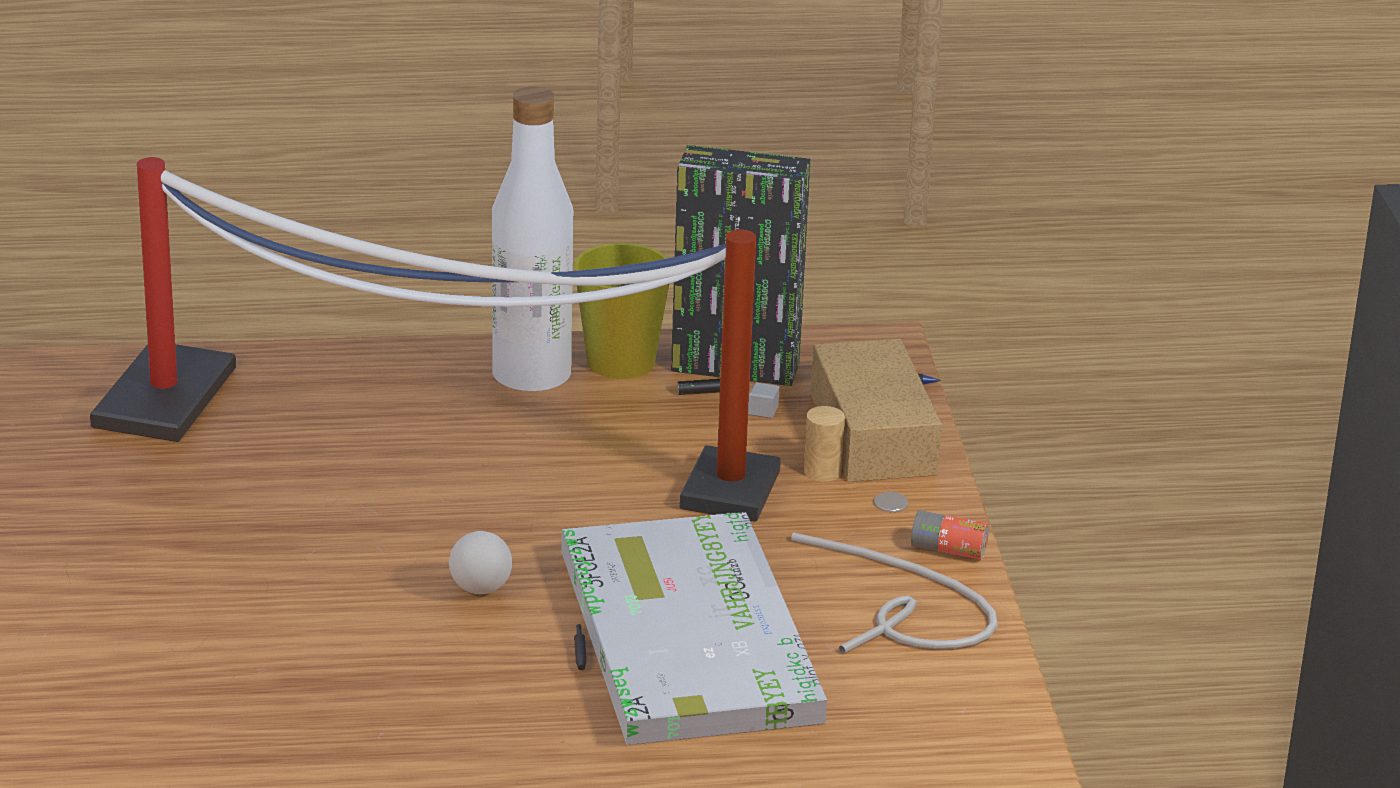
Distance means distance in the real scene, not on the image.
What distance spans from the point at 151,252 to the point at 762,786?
2.093 feet

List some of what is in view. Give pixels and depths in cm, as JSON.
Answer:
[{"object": "cylinder", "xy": [824, 443], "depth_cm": 236.3}, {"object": "battery", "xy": [698, 386], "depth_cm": 247.5}]

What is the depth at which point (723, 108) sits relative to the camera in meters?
4.310

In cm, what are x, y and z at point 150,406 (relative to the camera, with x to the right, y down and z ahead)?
(-40.2, 0.9, 241.2)

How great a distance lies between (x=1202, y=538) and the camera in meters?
3.452

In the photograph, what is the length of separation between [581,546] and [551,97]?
343mm

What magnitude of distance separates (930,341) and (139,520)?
1.633 meters

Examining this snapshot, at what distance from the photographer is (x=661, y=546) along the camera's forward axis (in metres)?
2.263

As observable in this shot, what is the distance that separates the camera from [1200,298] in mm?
3904

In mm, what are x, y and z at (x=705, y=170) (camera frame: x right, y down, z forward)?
(4, -164, 2417)

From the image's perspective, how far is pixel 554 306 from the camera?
2.447 m

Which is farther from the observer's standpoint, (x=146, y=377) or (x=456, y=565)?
(x=146, y=377)

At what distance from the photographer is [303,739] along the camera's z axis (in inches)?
82.45

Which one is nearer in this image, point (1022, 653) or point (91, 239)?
point (1022, 653)

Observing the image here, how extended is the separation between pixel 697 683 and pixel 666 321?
1.712 m

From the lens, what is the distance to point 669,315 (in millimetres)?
3828

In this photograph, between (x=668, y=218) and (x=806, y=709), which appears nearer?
(x=806, y=709)

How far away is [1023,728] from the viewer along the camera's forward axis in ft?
6.984
